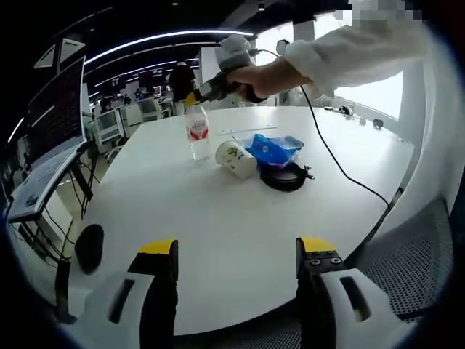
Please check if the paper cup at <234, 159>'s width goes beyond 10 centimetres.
No.
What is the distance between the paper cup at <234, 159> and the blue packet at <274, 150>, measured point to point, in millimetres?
117 millimetres.
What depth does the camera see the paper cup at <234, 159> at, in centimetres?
33.0 centimetres.
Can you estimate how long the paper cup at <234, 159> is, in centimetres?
10.5 centimetres.
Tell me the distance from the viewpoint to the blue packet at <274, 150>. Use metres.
0.382 metres.
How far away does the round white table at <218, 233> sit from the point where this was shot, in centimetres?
22.7 centimetres.
